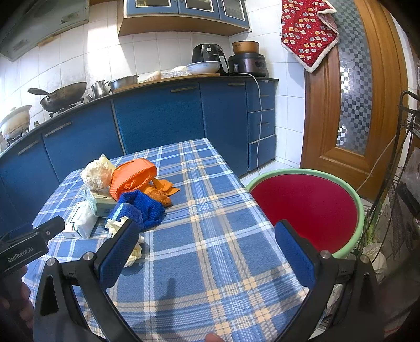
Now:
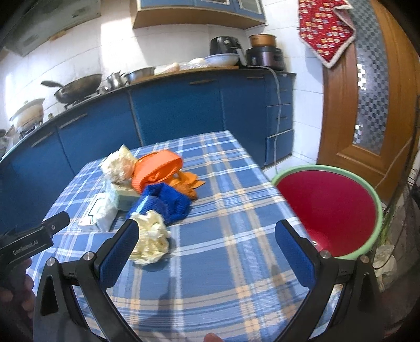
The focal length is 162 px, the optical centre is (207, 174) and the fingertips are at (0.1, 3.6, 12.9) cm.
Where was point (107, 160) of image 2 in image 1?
[86, 169]
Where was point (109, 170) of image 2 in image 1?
[88, 179]
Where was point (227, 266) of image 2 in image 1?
[198, 270]
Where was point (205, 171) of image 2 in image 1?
[181, 178]
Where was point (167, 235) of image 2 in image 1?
[141, 241]
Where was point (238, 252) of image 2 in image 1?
[209, 257]
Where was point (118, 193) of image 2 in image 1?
[96, 201]
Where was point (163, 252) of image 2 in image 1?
[136, 257]
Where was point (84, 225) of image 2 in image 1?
[67, 232]
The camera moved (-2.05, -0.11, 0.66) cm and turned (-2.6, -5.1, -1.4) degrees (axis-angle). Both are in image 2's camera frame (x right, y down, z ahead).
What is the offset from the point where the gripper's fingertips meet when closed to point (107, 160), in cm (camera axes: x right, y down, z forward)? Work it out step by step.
Match in image 1: (86, 169)
Lens distortion: too large to triangulate
Depth ≈ 22.7 cm
Right of the camera ≈ -16.4 cm
Down from the camera ≈ -2.3 cm
From the fingertips = (right, down, depth) − fingertips = (-16.4, -2.3, 22.7) − (0.1, 3.6, 12.9) = (-16.5, -5.9, 9.8) cm
Between the fingers? no
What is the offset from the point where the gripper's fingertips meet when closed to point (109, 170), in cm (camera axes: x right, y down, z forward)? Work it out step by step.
Match in image 1: (88, 179)
Lens distortion: too large to triangulate
Depth ≈ 22.4 cm
Right of the camera ≈ -15.7 cm
Down from the camera ≈ -0.6 cm
From the fingertips = (right, down, depth) − fingertips = (-15.7, -0.6, 22.4) − (0.1, 3.6, 12.9) = (-15.8, -4.2, 9.5) cm
Between the fingers? no
